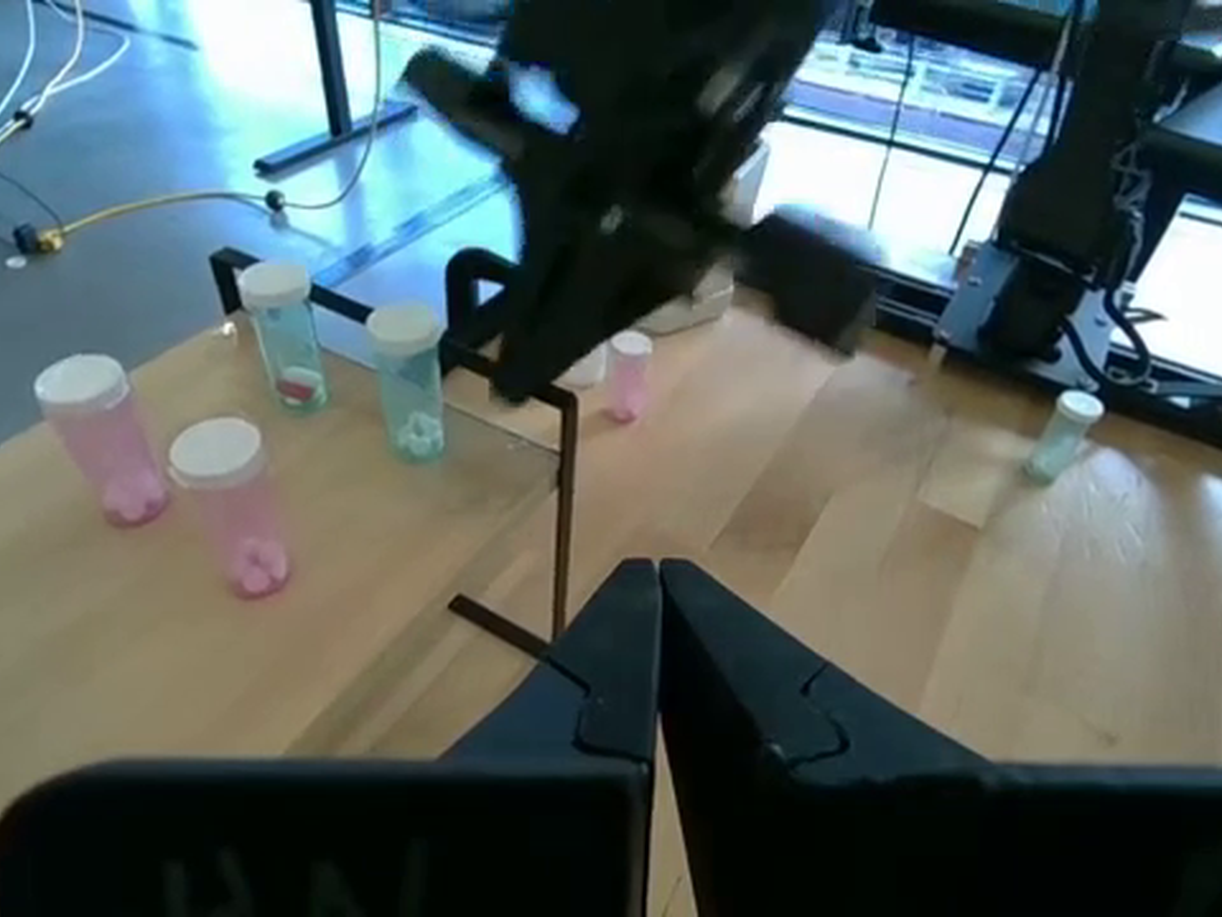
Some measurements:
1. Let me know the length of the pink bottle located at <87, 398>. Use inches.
around 2.6 inches
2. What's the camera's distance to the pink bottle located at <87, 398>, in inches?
around 10.8 inches
